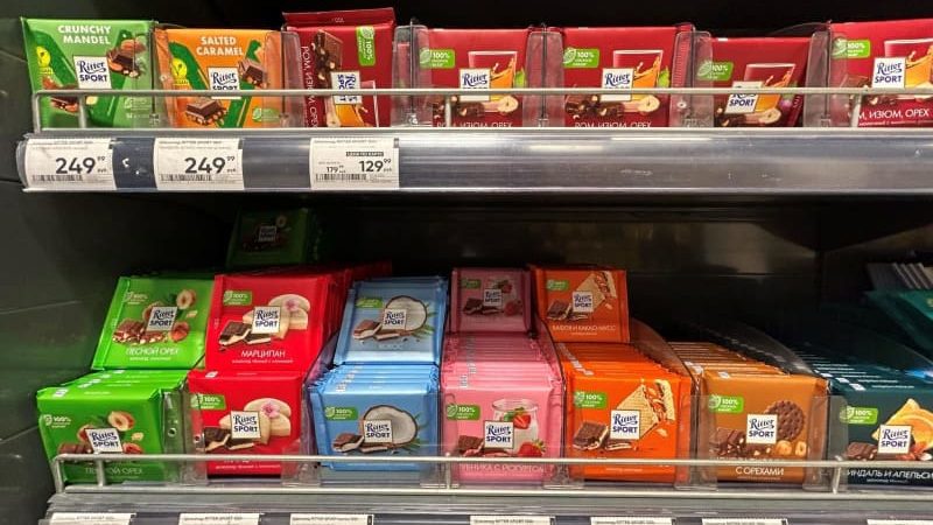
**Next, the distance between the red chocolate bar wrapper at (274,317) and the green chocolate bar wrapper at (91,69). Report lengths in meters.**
0.216 m.

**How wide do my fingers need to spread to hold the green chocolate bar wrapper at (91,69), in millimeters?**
106 mm.

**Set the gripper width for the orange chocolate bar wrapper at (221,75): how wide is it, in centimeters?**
8.8 cm.

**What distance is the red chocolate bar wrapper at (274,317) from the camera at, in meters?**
0.512 m.

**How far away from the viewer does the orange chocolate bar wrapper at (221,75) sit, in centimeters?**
47.2 cm.

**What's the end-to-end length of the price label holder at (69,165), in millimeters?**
58 mm.

